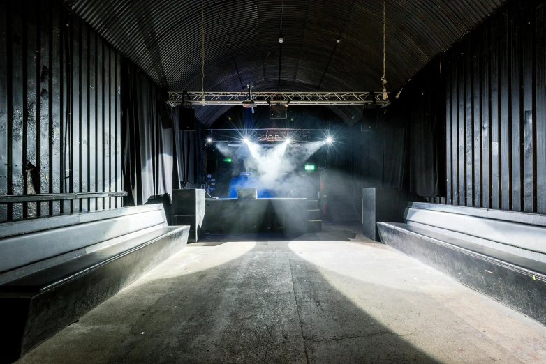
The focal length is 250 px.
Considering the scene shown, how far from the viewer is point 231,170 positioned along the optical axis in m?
14.2

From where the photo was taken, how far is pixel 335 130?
44.5 feet

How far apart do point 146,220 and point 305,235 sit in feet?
13.8

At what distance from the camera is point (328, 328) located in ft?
7.70

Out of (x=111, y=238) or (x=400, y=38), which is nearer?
(x=111, y=238)

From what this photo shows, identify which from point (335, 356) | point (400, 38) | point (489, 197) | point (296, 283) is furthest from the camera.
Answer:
point (400, 38)

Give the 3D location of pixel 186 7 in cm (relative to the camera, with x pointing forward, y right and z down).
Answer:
(554, -195, -395)

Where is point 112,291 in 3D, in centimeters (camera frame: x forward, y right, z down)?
(307, -201, 136)

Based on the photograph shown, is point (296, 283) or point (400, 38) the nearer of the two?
point (296, 283)

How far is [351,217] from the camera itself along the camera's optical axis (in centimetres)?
1105

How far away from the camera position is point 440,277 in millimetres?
3658

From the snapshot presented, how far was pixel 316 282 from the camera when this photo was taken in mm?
3465

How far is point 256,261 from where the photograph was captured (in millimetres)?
4543

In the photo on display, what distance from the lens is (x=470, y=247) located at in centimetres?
350

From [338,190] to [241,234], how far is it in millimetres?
7821

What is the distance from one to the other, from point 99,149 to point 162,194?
2341 millimetres

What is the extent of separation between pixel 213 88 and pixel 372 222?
23.5 feet

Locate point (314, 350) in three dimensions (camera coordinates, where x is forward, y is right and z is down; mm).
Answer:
(2020, 342, 1386)

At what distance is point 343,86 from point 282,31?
3334 millimetres

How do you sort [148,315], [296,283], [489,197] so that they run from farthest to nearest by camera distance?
[489,197] > [296,283] > [148,315]

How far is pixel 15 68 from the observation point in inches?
118

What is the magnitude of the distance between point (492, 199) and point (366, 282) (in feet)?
8.50

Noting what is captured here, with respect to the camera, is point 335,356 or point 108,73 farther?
point 108,73
